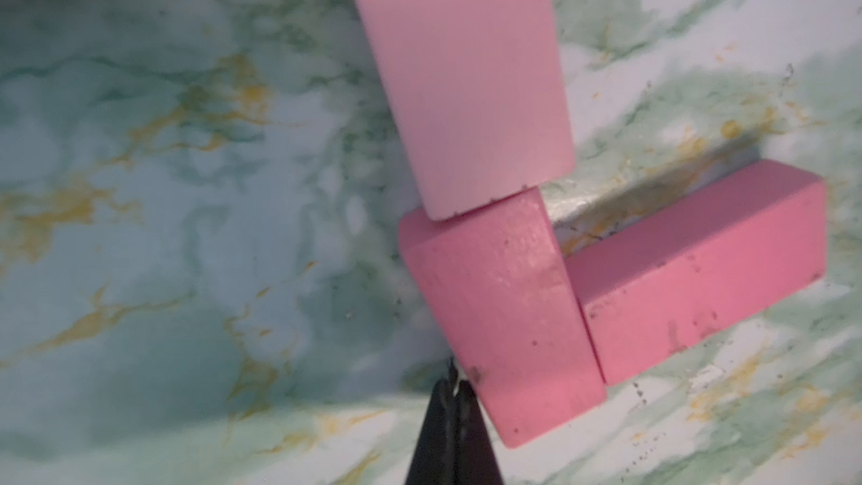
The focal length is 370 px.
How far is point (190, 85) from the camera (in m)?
0.067
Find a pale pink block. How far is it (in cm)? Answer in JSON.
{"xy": [702, 264], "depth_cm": 8.5}
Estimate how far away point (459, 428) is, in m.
0.076
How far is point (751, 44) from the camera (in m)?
0.084
